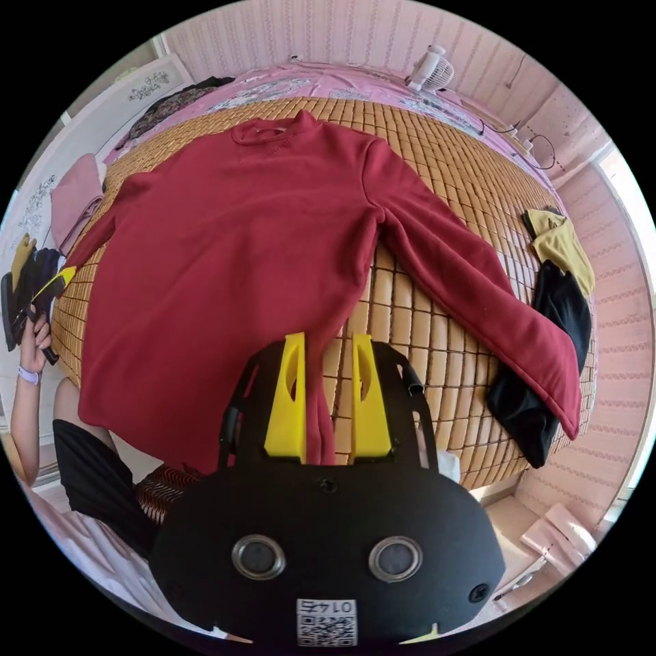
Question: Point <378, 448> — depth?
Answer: About 5.8 cm.

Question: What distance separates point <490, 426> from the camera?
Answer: Roughly 16.5 cm from the viewpoint.

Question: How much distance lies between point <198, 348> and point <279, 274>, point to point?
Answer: roughly 10.5 cm

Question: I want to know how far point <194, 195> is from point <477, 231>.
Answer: I'd say 38.5 cm.

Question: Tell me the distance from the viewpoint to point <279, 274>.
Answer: It's roughly 16.7 cm from the lens.

